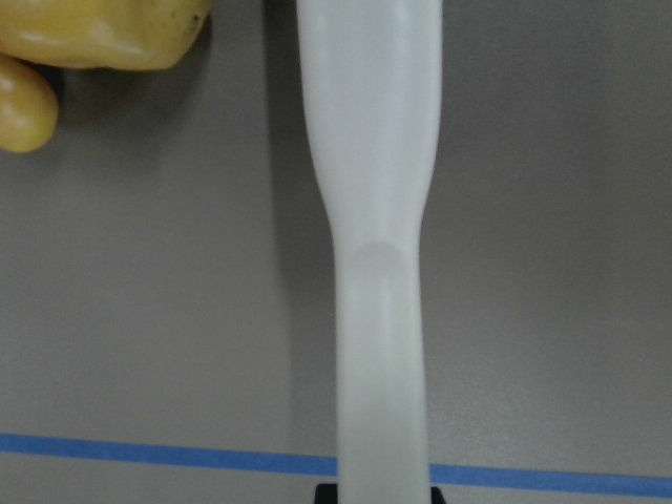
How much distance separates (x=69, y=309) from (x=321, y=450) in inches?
5.34

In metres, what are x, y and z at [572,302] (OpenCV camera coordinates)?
(0.102, 0.023, 0.210)

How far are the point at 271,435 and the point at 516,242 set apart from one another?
0.473 ft

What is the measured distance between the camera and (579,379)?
8.57 inches

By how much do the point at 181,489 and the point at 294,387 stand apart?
81mm

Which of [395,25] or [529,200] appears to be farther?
[529,200]

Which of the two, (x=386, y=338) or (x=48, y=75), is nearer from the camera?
(x=386, y=338)

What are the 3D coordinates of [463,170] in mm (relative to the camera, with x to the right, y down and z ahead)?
(52, -33, 201)

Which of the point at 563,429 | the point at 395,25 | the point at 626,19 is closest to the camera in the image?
the point at 395,25

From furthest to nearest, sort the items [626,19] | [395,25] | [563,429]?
[563,429] → [626,19] → [395,25]

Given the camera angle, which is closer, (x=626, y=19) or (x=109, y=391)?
(x=626, y=19)

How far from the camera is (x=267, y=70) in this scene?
19.8 centimetres

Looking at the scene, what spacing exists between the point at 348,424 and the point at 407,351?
25 mm

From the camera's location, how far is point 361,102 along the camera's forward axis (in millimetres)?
126

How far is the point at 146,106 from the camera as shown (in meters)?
0.20

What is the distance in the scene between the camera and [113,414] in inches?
9.27

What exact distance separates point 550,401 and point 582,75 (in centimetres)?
14.1

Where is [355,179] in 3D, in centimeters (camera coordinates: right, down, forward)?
(0.5, -1.9, 12.8)

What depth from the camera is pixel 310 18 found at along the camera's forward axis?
0.429 ft

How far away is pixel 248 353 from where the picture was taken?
0.23 meters

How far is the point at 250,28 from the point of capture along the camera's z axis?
0.19m

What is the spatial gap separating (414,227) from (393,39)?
0.162 feet

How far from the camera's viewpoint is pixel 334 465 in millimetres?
233
